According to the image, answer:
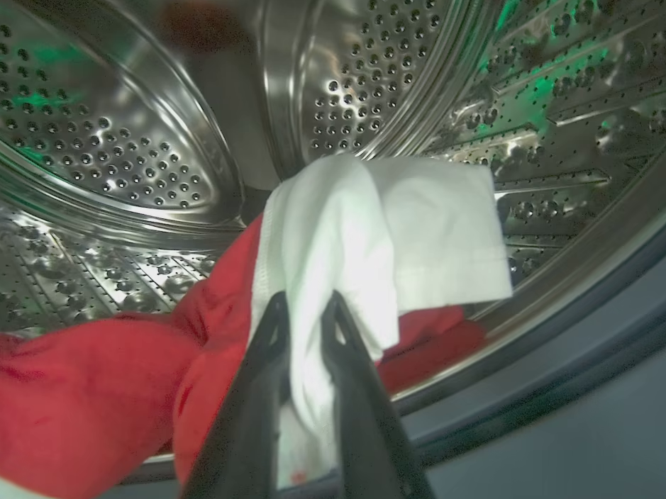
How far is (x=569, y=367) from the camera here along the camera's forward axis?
6.21 inches

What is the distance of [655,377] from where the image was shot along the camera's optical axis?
13.8 cm

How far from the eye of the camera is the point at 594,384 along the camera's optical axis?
15.0 cm

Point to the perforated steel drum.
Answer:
[64, 138]

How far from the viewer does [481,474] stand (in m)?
0.148

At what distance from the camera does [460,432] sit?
15.5cm

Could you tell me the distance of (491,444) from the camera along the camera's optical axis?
152 millimetres

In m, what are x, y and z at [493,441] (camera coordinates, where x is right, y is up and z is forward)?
(0.071, -0.085, 0.153)

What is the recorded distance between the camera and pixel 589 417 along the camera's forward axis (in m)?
0.144

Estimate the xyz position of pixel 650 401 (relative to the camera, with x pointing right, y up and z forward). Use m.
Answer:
(0.123, -0.059, 0.136)

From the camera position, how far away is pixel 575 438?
142 millimetres
